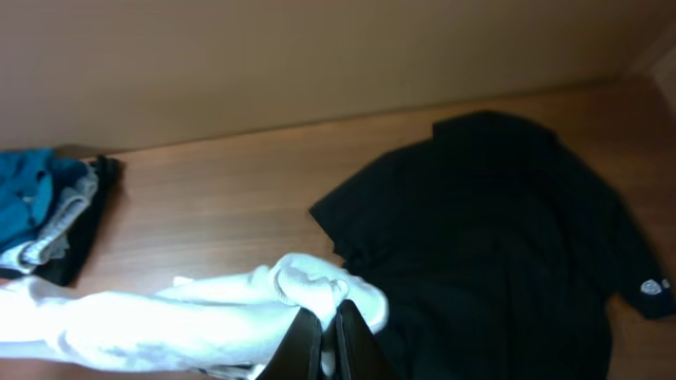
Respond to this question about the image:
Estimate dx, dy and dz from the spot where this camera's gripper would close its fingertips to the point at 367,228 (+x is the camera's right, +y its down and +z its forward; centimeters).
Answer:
(5.2, 2.8, 45.4)

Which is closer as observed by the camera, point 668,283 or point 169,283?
point 668,283

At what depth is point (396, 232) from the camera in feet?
1.773

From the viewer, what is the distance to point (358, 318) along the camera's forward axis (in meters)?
0.078

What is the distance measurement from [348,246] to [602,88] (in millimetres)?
525

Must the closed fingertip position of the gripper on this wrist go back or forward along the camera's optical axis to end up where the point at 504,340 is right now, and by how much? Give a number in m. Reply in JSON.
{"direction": "forward", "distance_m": 0.356}

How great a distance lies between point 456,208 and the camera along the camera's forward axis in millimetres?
539

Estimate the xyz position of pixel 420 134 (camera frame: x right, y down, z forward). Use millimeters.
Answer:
(157, -99, 625)

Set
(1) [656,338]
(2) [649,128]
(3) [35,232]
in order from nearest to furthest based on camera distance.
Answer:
(1) [656,338]
(2) [649,128]
(3) [35,232]

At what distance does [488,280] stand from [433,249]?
0.281ft

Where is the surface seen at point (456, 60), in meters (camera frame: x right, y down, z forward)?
(0.195, -0.205, 0.543)

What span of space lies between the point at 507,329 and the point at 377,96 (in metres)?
0.420

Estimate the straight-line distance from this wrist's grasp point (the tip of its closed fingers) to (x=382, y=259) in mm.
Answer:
445

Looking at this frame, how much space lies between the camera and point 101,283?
2.047ft

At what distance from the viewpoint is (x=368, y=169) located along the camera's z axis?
0.609 metres

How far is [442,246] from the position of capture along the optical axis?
1.706 ft

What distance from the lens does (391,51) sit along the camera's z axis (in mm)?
523

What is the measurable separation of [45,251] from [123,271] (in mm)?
133

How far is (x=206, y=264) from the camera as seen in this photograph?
1.960 feet

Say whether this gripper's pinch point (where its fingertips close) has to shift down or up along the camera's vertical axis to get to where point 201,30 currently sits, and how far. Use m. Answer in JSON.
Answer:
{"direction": "up", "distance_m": 0.258}

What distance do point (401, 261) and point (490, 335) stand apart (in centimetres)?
15.2

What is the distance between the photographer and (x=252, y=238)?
1.972 ft

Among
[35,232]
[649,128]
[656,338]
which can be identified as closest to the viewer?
[656,338]

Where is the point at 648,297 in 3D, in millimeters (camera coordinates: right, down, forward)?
(400, 138, 434)

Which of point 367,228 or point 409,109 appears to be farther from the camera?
point 409,109

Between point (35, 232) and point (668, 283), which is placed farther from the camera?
point (35, 232)

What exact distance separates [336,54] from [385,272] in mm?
342
